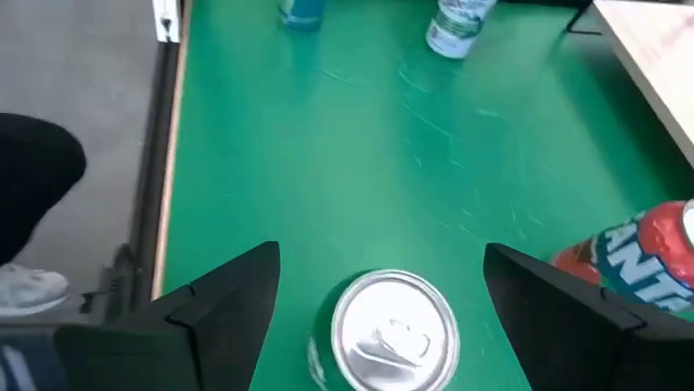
(1) Relative to the green Sprite can near 384,342, tell me if the red can near 634,260 is right or left in the image.
Solution: right
(2) To get the red can near 634,260 to the green Sprite can near 384,342, which way does it have to go in the frame: down or up?
Solution: down
